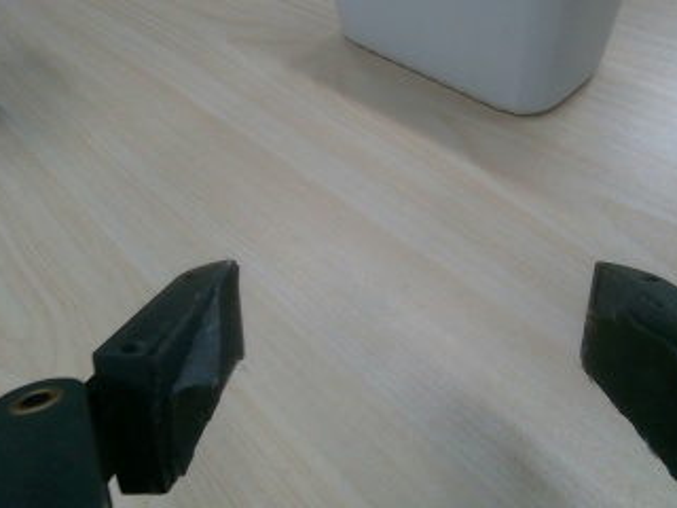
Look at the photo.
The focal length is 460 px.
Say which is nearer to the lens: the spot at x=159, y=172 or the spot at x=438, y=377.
spot at x=438, y=377

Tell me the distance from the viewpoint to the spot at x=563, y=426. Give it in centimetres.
13.7

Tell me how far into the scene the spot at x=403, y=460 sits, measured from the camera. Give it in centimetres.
13.9

